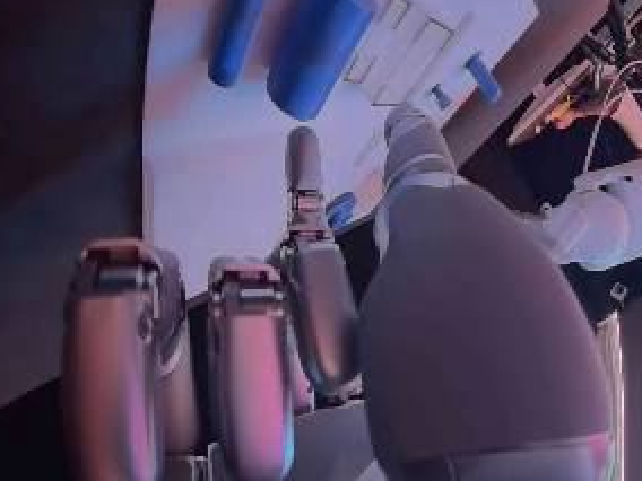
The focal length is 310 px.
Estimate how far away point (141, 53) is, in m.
0.10
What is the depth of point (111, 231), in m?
0.15
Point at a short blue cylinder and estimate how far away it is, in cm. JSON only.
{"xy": [335, 7], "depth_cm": 11.1}
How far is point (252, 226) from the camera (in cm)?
28.8
